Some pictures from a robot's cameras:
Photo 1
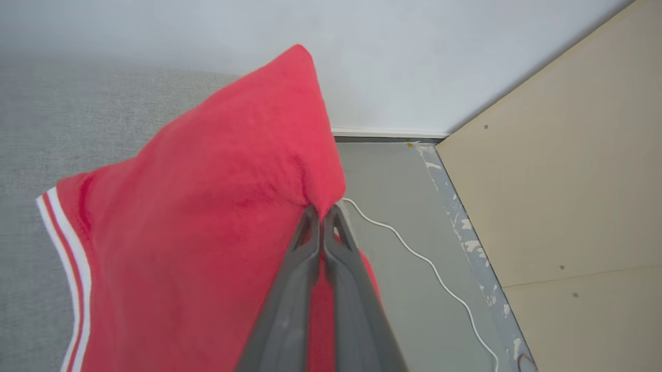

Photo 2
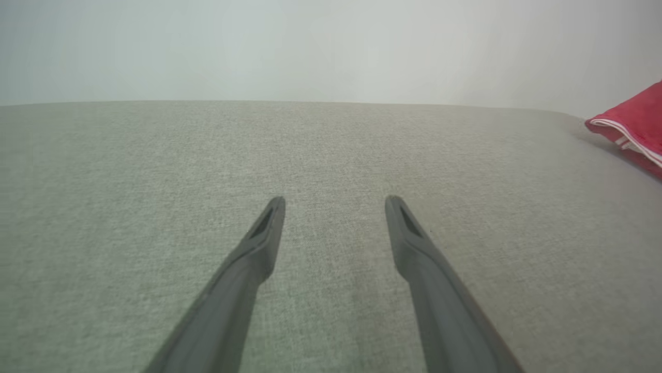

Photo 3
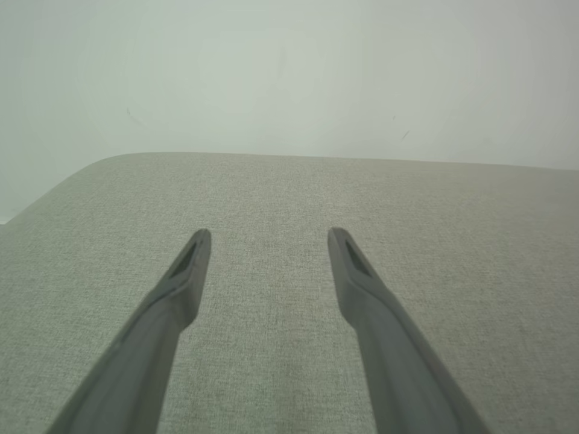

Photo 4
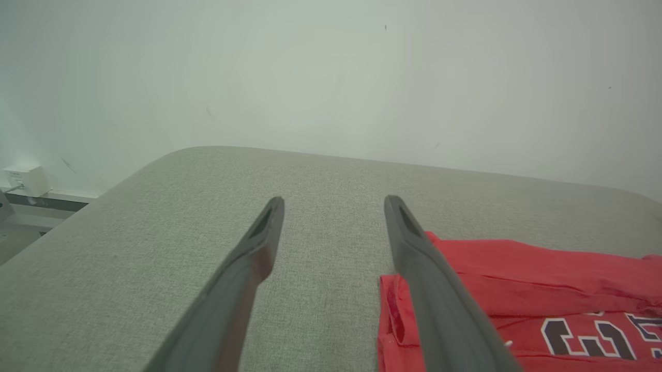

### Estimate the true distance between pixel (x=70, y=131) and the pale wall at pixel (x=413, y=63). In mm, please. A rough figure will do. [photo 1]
609 mm

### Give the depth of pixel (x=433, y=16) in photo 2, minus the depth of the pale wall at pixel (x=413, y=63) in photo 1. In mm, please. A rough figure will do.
-109 mm

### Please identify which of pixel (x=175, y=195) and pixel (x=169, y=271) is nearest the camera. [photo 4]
pixel (x=169, y=271)

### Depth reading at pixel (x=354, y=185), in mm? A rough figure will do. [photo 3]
367 mm

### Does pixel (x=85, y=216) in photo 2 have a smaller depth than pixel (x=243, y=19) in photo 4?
yes

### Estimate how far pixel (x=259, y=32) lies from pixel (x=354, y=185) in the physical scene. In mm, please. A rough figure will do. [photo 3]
361 mm

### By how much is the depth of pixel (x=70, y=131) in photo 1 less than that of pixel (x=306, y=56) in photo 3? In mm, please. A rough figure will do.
327 mm

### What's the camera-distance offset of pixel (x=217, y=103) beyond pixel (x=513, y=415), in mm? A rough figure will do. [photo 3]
419 mm

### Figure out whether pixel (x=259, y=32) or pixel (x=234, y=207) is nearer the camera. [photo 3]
pixel (x=234, y=207)

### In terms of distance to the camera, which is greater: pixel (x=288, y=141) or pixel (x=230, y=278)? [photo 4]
pixel (x=288, y=141)

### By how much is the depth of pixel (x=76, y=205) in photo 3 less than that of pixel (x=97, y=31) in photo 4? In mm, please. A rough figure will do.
197 mm

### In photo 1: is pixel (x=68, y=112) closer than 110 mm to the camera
no

